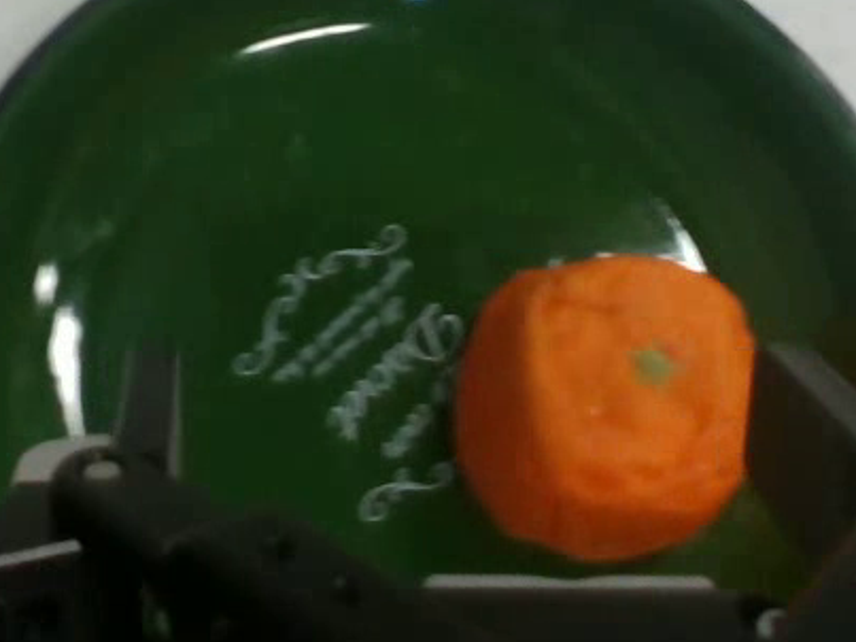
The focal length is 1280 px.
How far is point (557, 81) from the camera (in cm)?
32.3
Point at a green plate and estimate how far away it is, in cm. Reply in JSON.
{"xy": [415, 107], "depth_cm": 32.5}
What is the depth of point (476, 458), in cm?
27.4
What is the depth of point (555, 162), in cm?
31.8
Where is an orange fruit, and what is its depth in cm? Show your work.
Pixel: (606, 407)
Edge pixels: (589, 562), (614, 255)
Span in the image = √((614 − 589)² + (562 − 255)²) = 308 px
Actual span ≈ 6.2 cm
Depth = focal length × actual span / span in the image = 1280 × 6.2 / 308 = 25.8 cm
